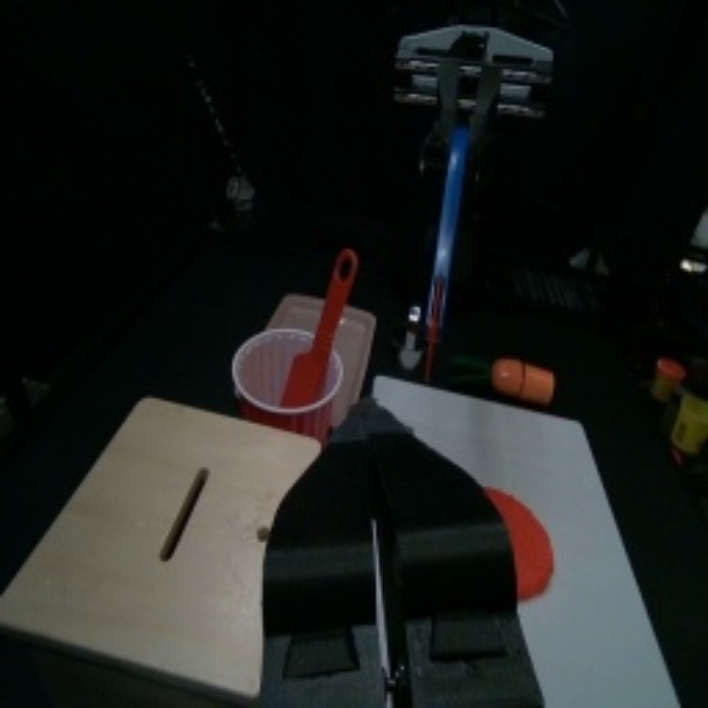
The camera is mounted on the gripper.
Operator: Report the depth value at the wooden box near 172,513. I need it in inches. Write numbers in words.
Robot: eleven inches
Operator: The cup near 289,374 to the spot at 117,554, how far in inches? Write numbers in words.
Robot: eight inches
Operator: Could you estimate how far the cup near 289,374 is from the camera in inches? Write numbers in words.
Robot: seventeen inches
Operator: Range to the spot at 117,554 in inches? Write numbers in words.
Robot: ten inches
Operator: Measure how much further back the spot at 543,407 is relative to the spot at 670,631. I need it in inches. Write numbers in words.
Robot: seven inches
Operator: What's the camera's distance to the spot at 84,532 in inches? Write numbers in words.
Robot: eleven inches
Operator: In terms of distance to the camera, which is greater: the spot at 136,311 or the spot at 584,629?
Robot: the spot at 136,311
